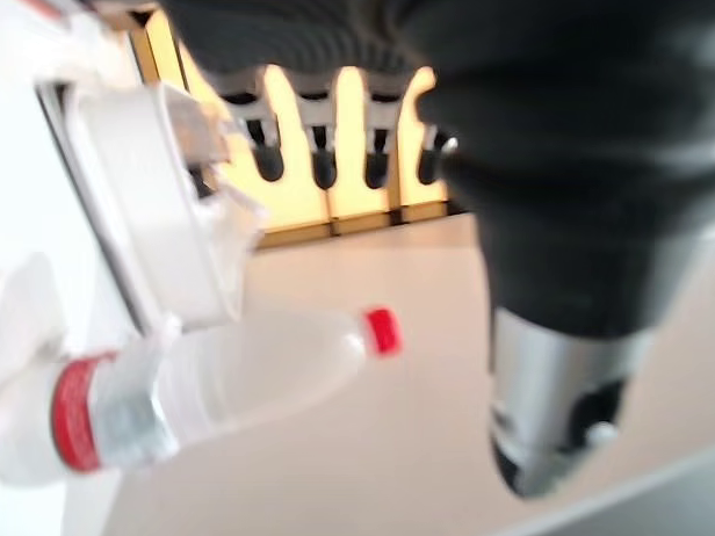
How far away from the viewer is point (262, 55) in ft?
0.26

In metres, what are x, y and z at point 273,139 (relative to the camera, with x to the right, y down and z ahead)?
(-0.036, -0.055, 0.161)

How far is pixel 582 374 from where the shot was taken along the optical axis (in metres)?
0.07

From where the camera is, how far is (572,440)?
7.3cm

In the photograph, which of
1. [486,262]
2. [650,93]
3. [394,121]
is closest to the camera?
[650,93]

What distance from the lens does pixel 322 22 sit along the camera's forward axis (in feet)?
0.22

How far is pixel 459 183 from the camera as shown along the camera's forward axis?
0.06 meters

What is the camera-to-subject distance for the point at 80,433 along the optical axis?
0.19 metres

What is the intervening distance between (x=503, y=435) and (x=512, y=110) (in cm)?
6.9

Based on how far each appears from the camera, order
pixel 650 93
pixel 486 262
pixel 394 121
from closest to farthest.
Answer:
pixel 650 93, pixel 486 262, pixel 394 121

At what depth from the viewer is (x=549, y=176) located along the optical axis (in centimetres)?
5.3

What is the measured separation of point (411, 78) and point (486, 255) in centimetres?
9.5

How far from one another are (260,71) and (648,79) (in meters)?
0.10

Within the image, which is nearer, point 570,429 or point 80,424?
point 570,429

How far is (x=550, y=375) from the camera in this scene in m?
0.07

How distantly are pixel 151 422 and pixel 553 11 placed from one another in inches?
9.04

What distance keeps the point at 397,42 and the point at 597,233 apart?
42 millimetres

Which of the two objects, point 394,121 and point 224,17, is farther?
point 394,121

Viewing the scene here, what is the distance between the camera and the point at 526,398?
0.07m

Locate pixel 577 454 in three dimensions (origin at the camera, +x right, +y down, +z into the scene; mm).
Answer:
(47, 40, 75)

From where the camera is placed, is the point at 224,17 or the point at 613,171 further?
the point at 224,17

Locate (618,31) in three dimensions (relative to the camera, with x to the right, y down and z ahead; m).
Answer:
(0.029, -0.027, 0.042)
